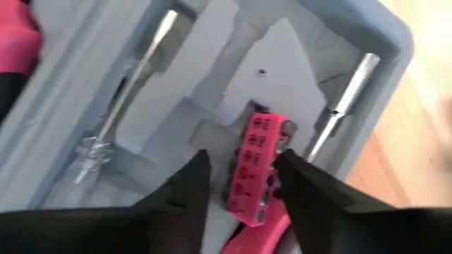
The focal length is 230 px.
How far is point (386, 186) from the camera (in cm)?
14.0
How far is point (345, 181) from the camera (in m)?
0.136
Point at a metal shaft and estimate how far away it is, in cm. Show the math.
Pixel: (340, 108)
Opposite edges: (332, 101), (347, 112)
Span in the image = sqrt((347 - 332)^2 + (112 - 101)^2) = 19 px
Real span: about 1.0 cm
Distance from the camera = focal length * real span / span in the image = 230 * 1.0 / 19 = 12.1 cm
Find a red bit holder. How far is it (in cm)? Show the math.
Pixel: (270, 130)
Opposite edges: (241, 220), (276, 114)
Span in the image = sqrt((276 - 241)^2 + (220 - 114)^2) = 112 px
Real span: about 5.2 cm
Distance from the camera = focal length * real span / span in the image = 230 * 5.2 / 112 = 10.7 cm
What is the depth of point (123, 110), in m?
0.105
